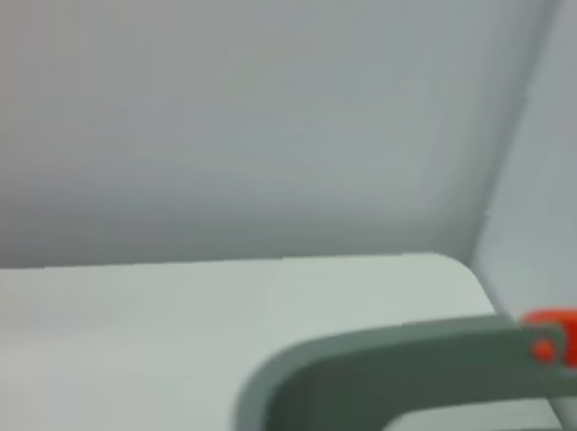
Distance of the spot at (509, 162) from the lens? 736 mm
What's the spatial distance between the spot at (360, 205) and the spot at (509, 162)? 103 mm
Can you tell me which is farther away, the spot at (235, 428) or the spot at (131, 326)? the spot at (131, 326)
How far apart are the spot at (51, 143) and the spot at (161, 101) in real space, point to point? 71 mm
